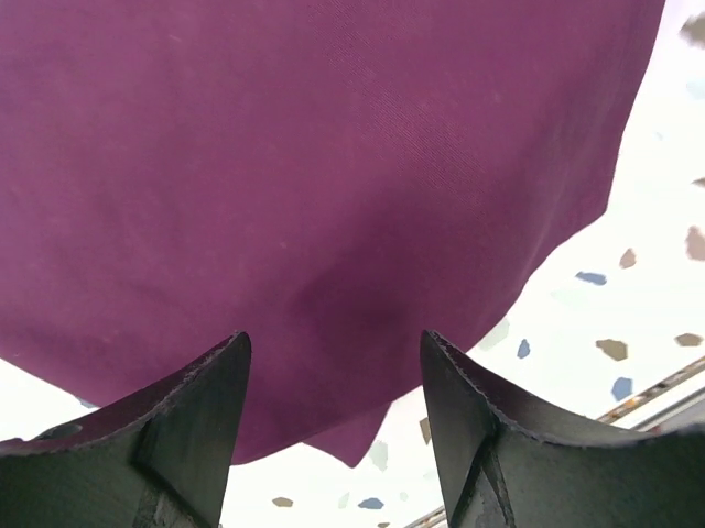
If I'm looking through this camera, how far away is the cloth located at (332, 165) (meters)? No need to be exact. 0.16 meters
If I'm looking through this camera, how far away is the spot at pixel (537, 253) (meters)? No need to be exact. 0.19 meters
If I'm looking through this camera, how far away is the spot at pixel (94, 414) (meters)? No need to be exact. 0.08 meters
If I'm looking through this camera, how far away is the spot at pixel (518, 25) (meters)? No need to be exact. 0.14 meters
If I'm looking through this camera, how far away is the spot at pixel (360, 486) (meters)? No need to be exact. 0.27 meters
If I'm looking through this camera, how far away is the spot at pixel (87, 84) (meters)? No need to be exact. 0.16 meters
